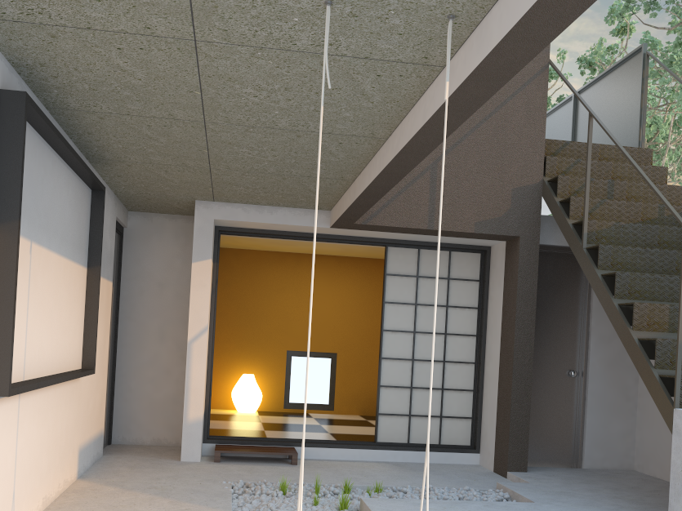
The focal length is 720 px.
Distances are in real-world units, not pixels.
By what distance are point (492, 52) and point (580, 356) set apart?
4678mm

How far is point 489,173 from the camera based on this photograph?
618cm

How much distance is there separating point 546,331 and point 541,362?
0.93 feet

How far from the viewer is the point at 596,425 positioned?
6409 mm

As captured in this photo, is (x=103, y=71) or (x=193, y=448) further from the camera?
(x=193, y=448)

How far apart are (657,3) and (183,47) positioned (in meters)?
5.80

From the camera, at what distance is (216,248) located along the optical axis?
21.1 feet

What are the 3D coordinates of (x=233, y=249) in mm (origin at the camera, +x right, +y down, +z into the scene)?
(-1377, -75, 9242)

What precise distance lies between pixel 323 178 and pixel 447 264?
2.20 meters

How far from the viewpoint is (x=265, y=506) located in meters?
4.46

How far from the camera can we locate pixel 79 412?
192 inches

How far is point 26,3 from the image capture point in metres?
2.62

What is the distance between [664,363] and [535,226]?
203 centimetres

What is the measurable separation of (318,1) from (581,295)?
16.0 feet

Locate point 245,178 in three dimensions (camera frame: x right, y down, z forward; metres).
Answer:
(-0.68, -0.54, 5.17)

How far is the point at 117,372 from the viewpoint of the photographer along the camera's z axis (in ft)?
21.7

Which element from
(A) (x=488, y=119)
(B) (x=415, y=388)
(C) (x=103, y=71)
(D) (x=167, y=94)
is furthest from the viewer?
(B) (x=415, y=388)

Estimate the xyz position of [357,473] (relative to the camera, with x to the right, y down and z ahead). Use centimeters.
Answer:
(14, 177, 573)

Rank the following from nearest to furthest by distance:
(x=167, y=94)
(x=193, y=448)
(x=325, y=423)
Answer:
1. (x=167, y=94)
2. (x=193, y=448)
3. (x=325, y=423)

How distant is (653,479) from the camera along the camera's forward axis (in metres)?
5.96

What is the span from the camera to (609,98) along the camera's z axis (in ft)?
25.1

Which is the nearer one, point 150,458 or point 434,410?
point 150,458
